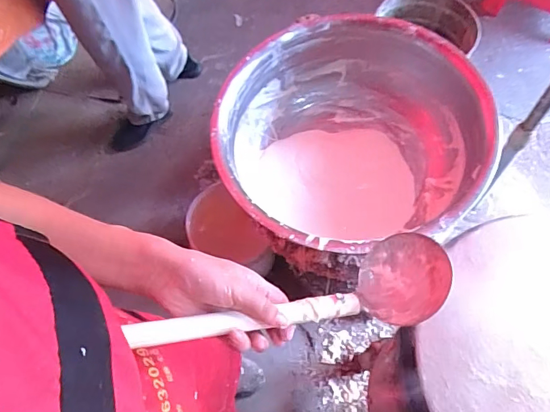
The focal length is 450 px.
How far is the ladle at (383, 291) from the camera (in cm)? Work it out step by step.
Endpoints: (129, 347), (439, 243)
True size ≈ 30.6 cm
Apparent size = sqrt((439 - 129)^2 + (347 - 243)^2) = 327 px
Depth = focal length * true size / apparent size = 450 * 30.6 / 327 = 42.1 cm
